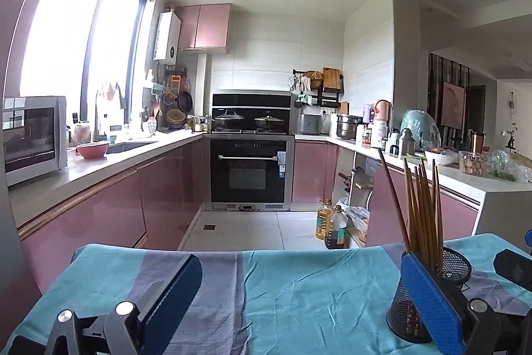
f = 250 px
width of the oven seen at (250, 168)? Answer: 80cm.
closest to cam between the black round holder seen at (403, 318) and the oven seen at (250, 168)? Answer: The black round holder.
What's the 3D distance the black round holder seen at (403, 318) to the oven seen at (250, 168)? Answer: 221cm.
